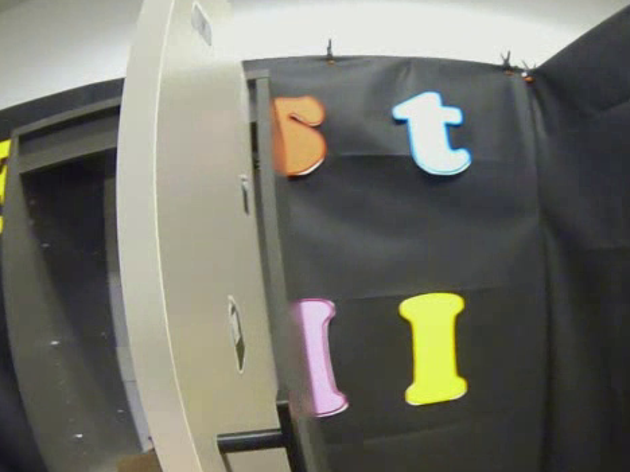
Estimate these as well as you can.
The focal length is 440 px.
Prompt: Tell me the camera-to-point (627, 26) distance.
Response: Roughly 26.2 inches

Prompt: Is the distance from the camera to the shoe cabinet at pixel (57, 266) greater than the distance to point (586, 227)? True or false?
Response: False

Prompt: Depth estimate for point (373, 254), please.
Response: Roughly 40.0 inches

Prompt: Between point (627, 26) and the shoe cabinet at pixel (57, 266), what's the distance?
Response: Roughly 46.3 inches

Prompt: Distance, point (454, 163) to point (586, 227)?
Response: Roughly 14.5 inches

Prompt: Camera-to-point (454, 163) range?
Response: Roughly 41.4 inches

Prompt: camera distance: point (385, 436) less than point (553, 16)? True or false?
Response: True

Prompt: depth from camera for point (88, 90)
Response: Roughly 38.2 inches

